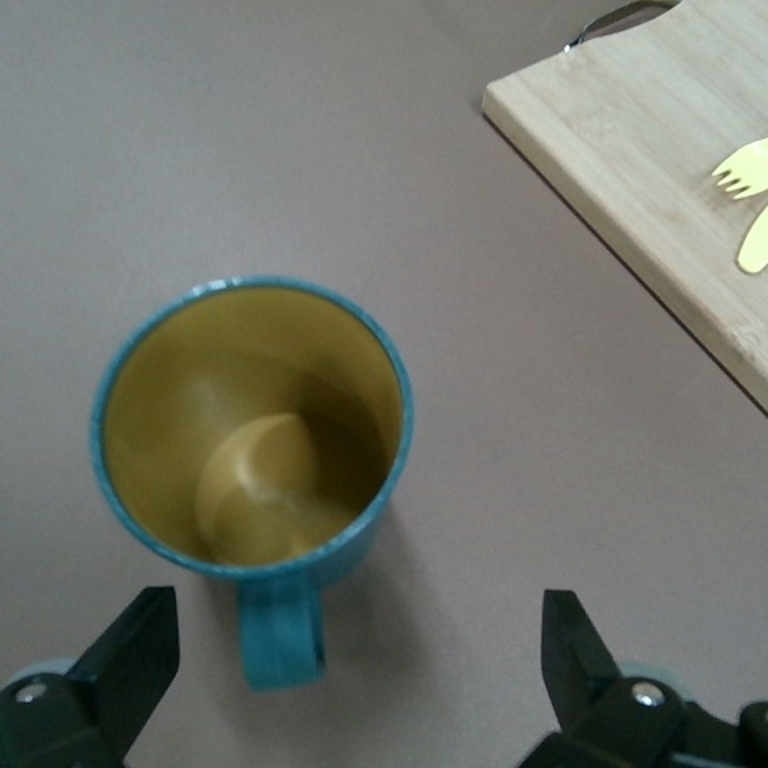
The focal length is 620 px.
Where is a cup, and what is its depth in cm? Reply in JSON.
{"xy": [253, 415], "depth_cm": 24.1}
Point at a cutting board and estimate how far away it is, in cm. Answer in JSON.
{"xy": [626, 119], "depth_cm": 33.2}
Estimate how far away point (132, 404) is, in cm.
17.9
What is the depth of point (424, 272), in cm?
30.1
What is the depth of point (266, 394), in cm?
23.1
